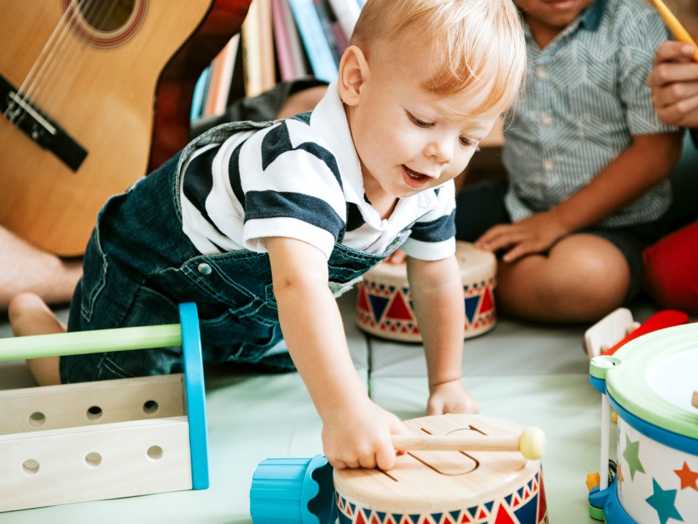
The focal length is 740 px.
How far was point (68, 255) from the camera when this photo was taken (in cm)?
115

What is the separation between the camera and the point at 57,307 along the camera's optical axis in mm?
1171

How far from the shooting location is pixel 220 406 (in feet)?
2.88

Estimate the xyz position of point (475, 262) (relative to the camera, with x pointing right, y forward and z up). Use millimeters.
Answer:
(181, 1059, -1)

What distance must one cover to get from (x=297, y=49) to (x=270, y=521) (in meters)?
1.09

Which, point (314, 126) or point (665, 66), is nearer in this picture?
point (314, 126)

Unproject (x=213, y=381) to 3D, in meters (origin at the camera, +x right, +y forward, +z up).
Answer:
(-0.17, 0.95, -0.15)

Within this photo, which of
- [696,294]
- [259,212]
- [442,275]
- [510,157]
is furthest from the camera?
[510,157]

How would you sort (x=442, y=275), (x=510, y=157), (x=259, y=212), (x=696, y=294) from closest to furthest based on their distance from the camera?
(x=259, y=212) < (x=442, y=275) < (x=696, y=294) < (x=510, y=157)

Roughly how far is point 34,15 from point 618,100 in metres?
0.87

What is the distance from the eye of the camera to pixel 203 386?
2.21 feet

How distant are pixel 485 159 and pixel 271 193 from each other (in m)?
0.93

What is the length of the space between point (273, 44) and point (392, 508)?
1.22m

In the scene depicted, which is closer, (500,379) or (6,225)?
(500,379)

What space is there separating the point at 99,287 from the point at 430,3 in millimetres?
509

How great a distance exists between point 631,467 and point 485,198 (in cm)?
76

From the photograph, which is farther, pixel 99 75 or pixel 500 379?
pixel 99 75

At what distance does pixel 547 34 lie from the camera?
45.5 inches

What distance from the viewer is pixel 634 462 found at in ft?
1.79

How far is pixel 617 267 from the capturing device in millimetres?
1045

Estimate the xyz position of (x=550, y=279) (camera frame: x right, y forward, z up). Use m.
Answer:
(0.28, 1.04, -0.02)

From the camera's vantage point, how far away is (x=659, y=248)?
110 centimetres

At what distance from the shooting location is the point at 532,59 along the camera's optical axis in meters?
1.16
